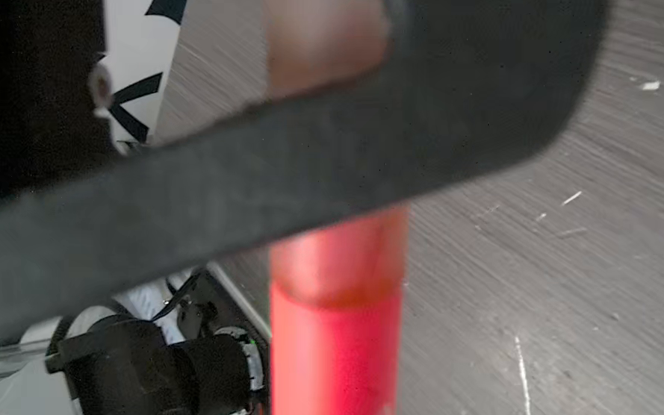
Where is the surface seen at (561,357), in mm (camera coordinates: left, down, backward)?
(-118, 74, -258)

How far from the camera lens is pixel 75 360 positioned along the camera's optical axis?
1.033ft

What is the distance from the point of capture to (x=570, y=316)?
0.839 ft

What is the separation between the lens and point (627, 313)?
23.9 centimetres

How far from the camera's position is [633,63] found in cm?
23.9

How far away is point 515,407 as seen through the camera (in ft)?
0.900

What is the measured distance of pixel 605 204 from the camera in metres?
0.246

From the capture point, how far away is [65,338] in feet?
1.050

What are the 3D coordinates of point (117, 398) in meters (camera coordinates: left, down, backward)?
(0.135, 0.113, -0.311)

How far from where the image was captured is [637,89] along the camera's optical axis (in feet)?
0.780

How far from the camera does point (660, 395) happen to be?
229mm
